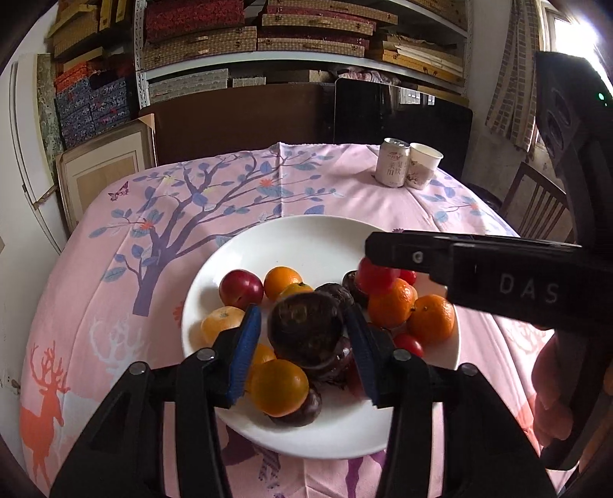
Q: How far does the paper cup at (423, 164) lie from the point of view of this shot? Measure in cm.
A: 40.2 cm
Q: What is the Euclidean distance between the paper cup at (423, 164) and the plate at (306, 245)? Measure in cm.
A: 31.3 cm
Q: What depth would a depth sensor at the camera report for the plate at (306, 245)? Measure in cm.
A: 28.0 cm
